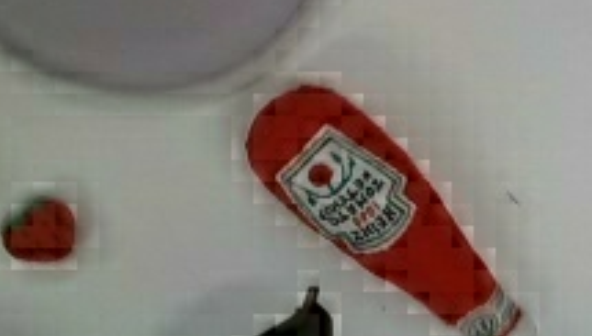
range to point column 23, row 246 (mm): 523
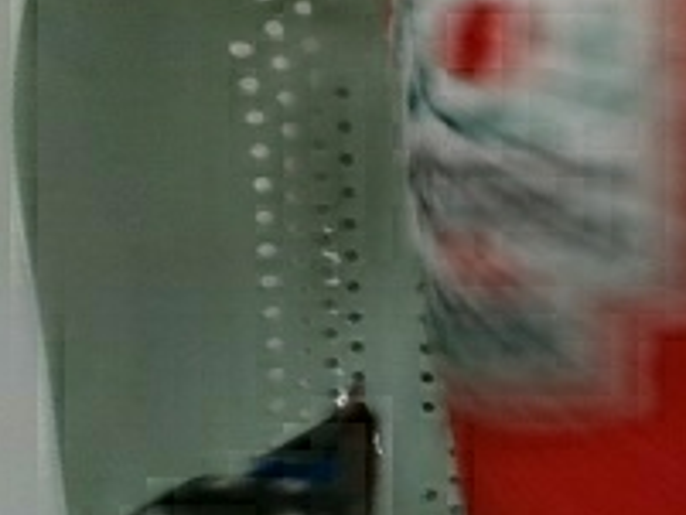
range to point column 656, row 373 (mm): 153
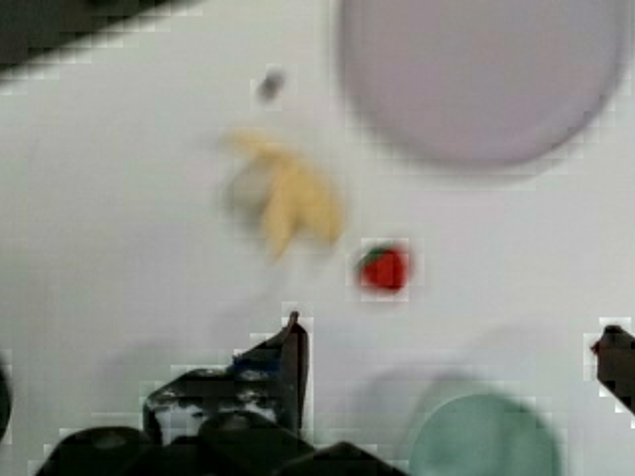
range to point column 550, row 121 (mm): 510
